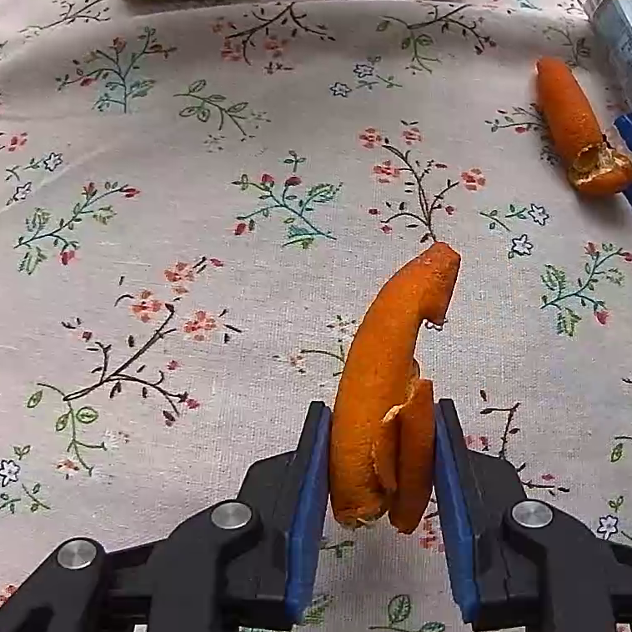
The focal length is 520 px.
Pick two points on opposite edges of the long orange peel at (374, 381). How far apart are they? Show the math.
Real span: about 2.0 cm
Edges: (341, 377), (432, 389)
Span in pixels = sqrt((432 - 341)^2 + (389 - 377)^2) = 92 px
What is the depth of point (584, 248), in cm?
19.7
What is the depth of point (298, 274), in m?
0.173
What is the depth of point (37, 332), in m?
0.148
